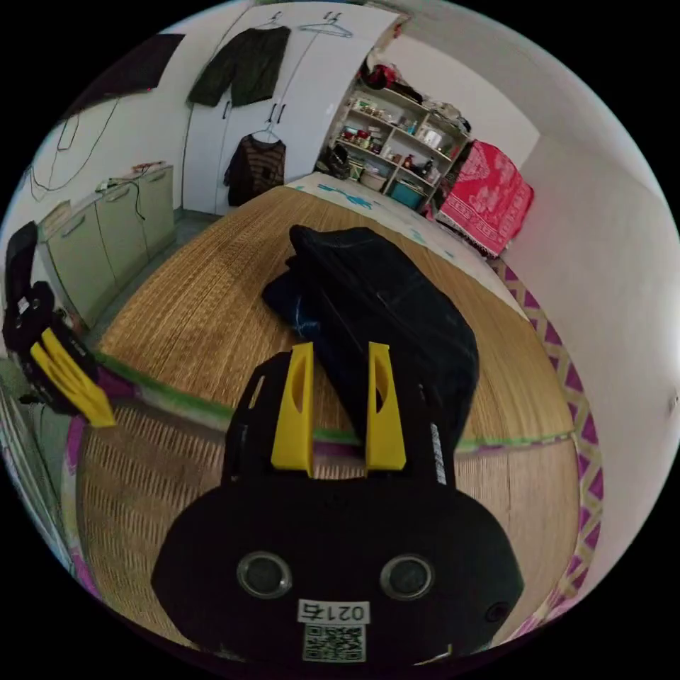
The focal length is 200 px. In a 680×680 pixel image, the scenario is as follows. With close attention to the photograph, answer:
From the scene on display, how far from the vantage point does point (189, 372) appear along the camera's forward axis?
185mm

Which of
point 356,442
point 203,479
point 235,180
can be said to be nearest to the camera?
point 203,479

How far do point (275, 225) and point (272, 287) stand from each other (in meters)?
0.28

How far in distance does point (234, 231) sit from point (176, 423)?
15.80 inches

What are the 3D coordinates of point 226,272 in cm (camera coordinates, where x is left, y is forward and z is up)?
(19.3, 29.0, 12.2)

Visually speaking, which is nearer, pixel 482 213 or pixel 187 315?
pixel 187 315

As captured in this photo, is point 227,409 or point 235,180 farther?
point 235,180

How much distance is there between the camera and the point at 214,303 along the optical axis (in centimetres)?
24.9

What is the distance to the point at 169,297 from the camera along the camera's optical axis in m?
0.22

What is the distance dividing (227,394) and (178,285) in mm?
198

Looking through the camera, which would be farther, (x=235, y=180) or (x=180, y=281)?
(x=235, y=180)

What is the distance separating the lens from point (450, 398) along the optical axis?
23.7 centimetres

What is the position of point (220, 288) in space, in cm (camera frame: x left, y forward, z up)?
(18.4, 26.7, 8.7)

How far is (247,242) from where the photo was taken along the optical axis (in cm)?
35.7

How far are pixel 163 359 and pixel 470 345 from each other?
1.453ft

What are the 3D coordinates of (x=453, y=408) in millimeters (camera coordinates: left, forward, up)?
(-147, 233, -82)

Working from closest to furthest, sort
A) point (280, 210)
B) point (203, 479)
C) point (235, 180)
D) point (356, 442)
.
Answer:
point (203, 479) → point (356, 442) → point (280, 210) → point (235, 180)

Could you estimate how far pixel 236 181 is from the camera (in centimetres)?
132.3

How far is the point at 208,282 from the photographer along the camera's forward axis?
265 mm

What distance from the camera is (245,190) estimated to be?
142.4cm

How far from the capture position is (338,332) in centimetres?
23.8

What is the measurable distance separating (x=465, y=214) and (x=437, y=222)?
0.34m

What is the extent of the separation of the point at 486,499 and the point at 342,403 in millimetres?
310
